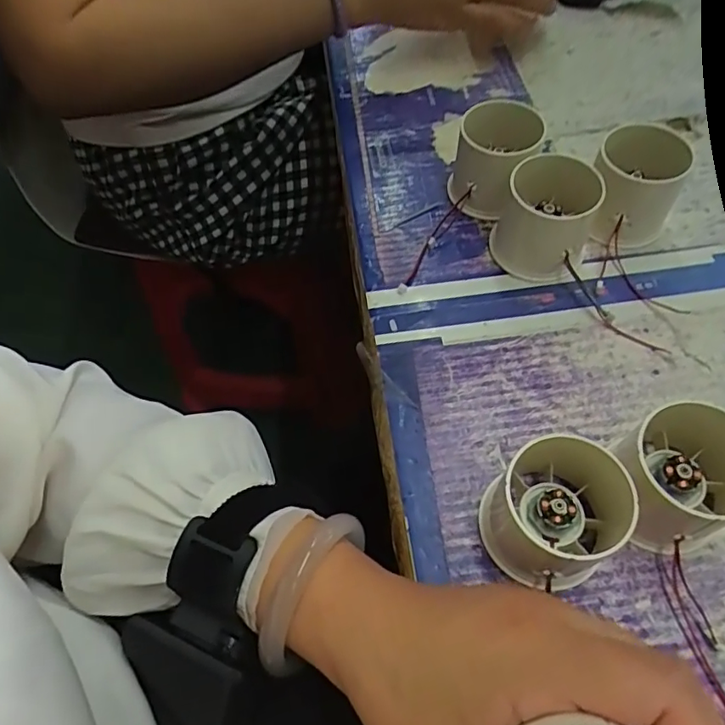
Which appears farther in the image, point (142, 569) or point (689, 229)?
point (689, 229)

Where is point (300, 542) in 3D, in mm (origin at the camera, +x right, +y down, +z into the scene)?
(-26, 75, 230)

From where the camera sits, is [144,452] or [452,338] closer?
[144,452]

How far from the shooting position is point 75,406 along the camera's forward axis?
27.6 cm

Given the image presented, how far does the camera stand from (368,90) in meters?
0.439

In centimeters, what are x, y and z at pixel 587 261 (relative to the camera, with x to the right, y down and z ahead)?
(13.7, -6.2, 33.8)

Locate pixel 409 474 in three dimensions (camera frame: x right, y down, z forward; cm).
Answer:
(2.4, 5.6, 27.7)

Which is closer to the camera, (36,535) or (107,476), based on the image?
(107,476)

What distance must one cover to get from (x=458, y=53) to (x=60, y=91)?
1.366 feet

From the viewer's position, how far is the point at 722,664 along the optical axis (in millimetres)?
227

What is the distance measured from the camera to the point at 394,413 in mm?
292

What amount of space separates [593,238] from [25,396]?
1.071ft

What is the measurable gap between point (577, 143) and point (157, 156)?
15.15 inches

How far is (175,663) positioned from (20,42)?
1.891ft

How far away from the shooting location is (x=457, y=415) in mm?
290

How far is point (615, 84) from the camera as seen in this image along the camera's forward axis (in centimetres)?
43.6

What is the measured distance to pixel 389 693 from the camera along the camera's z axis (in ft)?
0.594

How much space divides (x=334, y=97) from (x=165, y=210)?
0.220m

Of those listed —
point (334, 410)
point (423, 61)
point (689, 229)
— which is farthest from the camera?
point (334, 410)

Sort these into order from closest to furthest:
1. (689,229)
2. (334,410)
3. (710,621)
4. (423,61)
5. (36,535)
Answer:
(710,621) < (36,535) < (689,229) < (423,61) < (334,410)

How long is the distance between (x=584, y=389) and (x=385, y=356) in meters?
0.108

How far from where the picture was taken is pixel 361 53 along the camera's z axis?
0.460 m

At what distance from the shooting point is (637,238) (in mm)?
340
